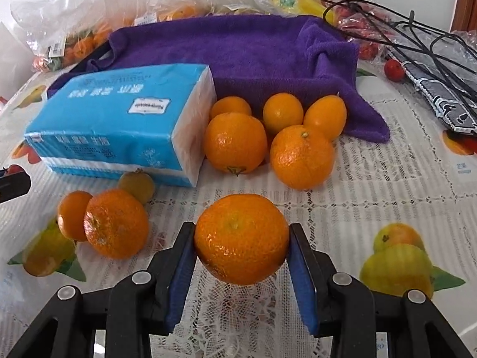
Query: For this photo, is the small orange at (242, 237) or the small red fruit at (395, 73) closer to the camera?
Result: the small orange
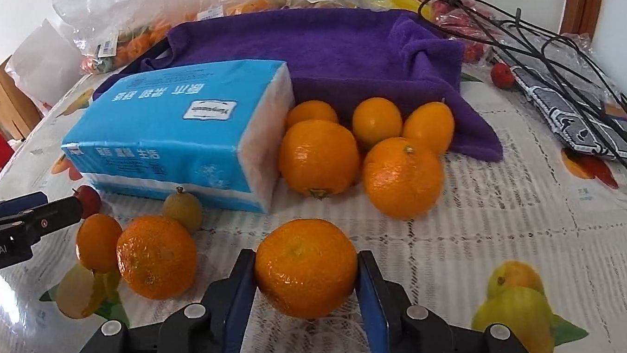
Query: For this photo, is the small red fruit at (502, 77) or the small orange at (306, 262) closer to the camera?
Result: the small orange
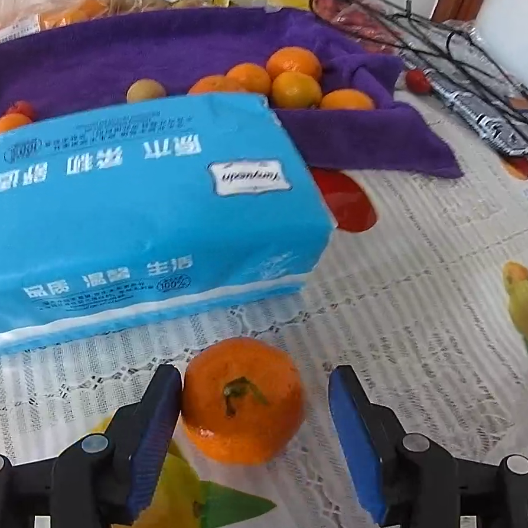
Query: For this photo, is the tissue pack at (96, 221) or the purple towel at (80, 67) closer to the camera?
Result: the tissue pack
